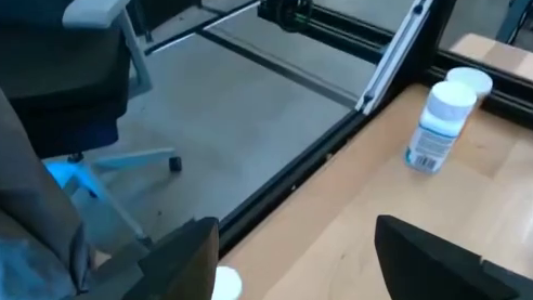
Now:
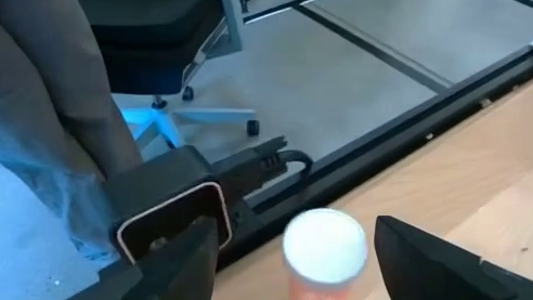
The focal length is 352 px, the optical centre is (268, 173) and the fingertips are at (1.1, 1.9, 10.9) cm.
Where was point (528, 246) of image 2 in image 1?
[345, 253]
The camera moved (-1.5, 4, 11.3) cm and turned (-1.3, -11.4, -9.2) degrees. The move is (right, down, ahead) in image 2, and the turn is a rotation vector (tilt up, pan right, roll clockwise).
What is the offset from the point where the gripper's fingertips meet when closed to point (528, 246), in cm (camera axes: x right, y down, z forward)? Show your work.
Match in image 1: (345, 253)
Lens distortion: small
Without the rotation = (345, 253) rotated by (1.3, 11.4, 9.2) degrees = (407, 267)
Disparity in x = 407 - 528 = -121 px
Pixels from centre = 407 - 268 = 139 px
Depth = (focal length * move right - pixels from centre * move ahead) / disparity = (352 * (-1.5) - 139 * 11.3) / (-121) = (-528 - 1570.7) / (-121) = -2098.7 / (-121) = 17.3 cm
Right of the camera = (x - centre x) * depth / focal length = (528 - 268) * 17.3 / 352 = 12.8 cm
Down from the camera = (y - centre y) * depth / focal length = (246 - 173) * 17.3 / 352 = 3.6 cm
Offset = (right, down, depth) - fingertips = (12.8, 3.6, 17.3) - (1.1, 1.9, 10.9) = (11.7, 1.7, 6.4) cm
Between the fingers? no
